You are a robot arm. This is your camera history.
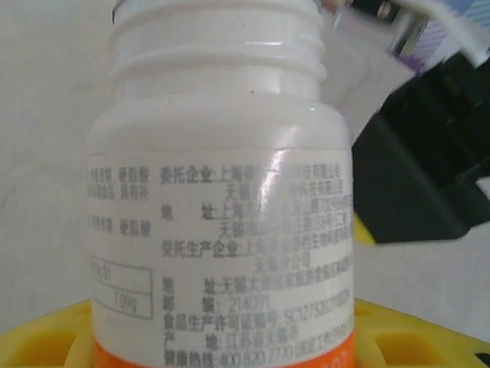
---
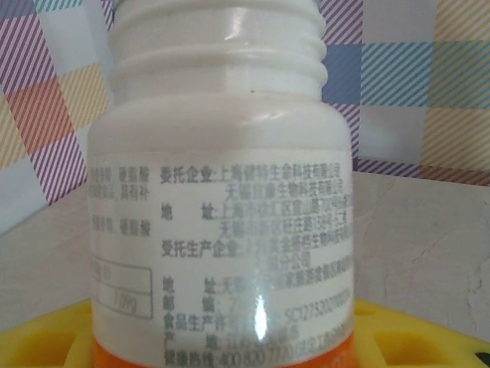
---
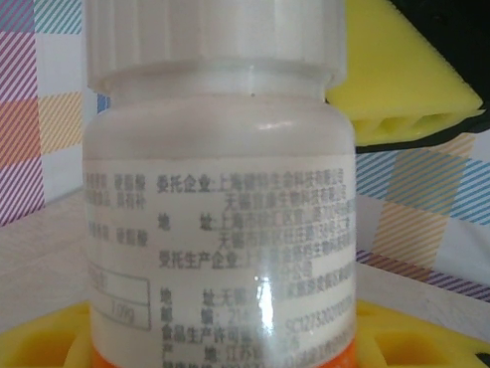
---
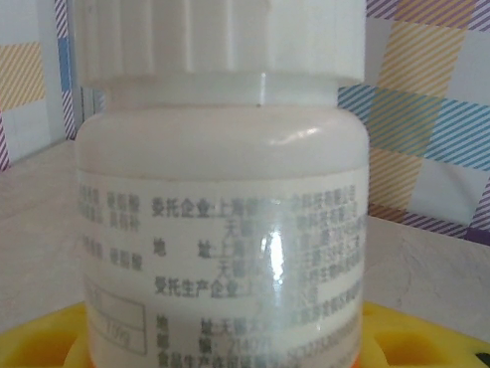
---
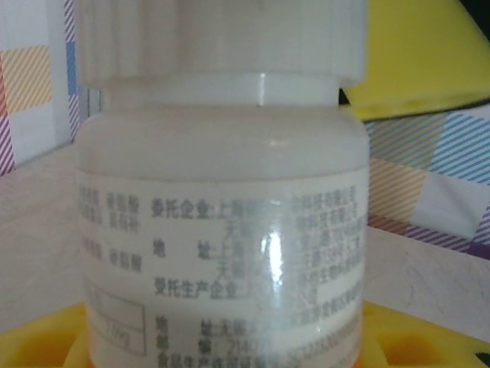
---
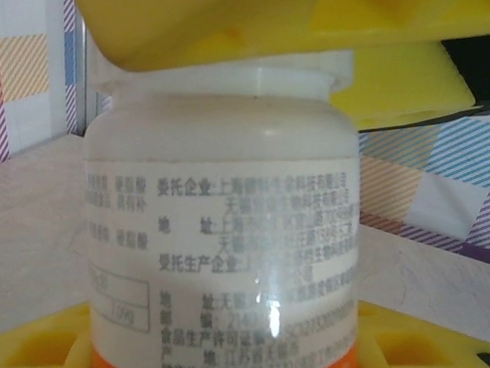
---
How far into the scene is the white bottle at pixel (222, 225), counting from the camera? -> Roughly 4.9cm.
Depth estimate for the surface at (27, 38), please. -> Roughly 52.5cm.
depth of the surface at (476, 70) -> Roughly 7.7cm.
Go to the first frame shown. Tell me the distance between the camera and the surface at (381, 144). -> Roughly 16.3cm.
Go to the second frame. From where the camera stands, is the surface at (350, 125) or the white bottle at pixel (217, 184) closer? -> The white bottle at pixel (217, 184).
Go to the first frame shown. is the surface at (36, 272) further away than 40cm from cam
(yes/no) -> No.
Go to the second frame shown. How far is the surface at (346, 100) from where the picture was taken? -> Roughly 58.5cm.
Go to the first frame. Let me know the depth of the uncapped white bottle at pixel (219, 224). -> Roughly 5.1cm.
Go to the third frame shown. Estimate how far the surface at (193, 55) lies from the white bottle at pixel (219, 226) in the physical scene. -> Roughly 2.5cm.
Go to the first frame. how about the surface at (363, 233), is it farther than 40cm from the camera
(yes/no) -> No.
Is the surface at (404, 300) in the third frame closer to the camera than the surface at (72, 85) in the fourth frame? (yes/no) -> Yes.
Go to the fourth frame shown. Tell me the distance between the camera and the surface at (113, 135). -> Roughly 4.9cm.
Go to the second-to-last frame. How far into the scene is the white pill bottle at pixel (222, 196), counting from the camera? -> Roughly 4.7cm.
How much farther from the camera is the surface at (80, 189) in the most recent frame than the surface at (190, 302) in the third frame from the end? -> 45.9cm.
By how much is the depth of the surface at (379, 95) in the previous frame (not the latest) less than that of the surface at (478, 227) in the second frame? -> 33.7cm.
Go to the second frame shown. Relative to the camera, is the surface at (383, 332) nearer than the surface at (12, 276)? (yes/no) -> Yes.
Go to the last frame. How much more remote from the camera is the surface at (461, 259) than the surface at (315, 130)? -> Roughly 47.0cm.
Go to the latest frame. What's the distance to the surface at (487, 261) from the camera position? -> Roughly 59.2cm.
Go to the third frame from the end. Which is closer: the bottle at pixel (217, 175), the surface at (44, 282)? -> The bottle at pixel (217, 175).
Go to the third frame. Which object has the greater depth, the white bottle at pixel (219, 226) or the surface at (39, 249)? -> The surface at (39, 249).
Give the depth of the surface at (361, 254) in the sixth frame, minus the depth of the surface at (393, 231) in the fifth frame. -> -12.9cm.
